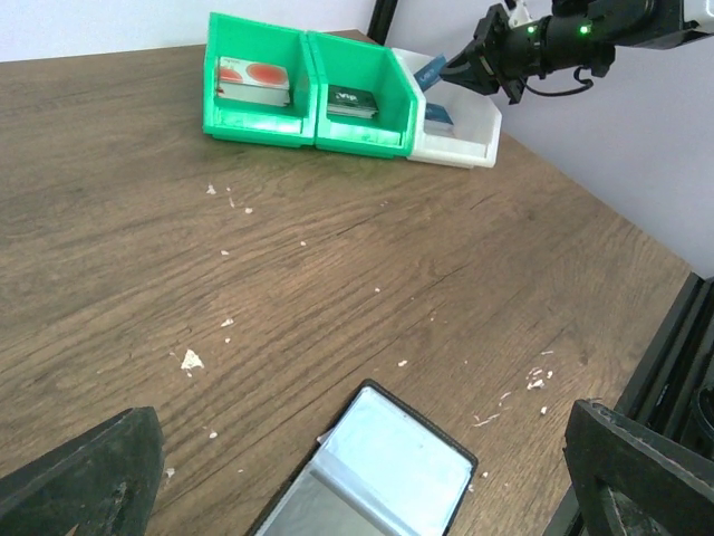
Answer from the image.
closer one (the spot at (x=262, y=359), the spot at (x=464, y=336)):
The spot at (x=262, y=359)
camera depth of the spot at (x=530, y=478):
13.1 inches
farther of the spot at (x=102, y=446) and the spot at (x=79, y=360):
The spot at (x=79, y=360)
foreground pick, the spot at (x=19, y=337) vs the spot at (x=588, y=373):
The spot at (x=19, y=337)
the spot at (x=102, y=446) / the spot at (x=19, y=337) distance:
11.5 inches
